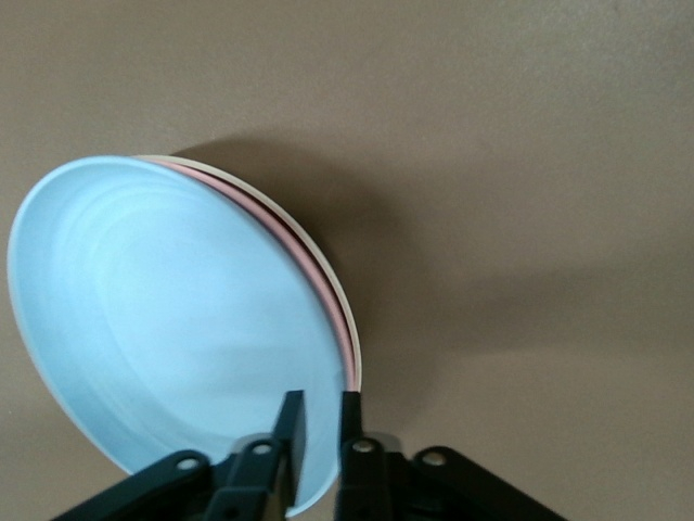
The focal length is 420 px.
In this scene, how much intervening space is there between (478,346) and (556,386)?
4.2cm

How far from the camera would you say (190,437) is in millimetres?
234

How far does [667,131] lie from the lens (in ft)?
0.530

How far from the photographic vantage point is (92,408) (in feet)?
0.749

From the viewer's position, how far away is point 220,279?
0.675 ft

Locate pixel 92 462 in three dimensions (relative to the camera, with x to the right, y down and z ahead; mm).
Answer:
(-193, 150, 311)

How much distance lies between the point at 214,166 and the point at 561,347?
19.5 centimetres

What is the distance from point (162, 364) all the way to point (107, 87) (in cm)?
15.4

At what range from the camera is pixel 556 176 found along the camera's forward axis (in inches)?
6.98

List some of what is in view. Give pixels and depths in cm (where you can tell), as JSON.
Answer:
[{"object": "beige plate", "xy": [329, 266]}, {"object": "pink plate", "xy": [316, 286], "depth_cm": 16.6}]

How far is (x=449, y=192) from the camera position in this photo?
193 mm

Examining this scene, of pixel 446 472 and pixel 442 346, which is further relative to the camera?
pixel 442 346

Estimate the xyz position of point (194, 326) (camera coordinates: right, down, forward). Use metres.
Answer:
(-0.082, 0.034, 0.221)

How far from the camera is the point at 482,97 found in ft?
0.579

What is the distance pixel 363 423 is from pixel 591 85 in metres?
0.199

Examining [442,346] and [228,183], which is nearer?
[228,183]

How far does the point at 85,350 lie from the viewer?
0.229m

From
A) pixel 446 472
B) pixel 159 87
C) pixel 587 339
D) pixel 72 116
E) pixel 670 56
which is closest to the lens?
pixel 446 472
